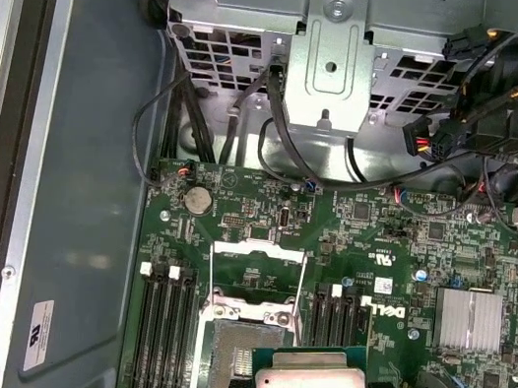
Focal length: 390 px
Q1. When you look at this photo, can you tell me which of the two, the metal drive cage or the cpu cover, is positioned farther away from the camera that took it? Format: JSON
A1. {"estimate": "cpu cover"}

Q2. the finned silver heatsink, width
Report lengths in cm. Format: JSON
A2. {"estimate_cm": 4.6}

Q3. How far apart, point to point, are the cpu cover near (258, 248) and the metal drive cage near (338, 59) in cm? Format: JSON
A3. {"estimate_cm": 14.1}

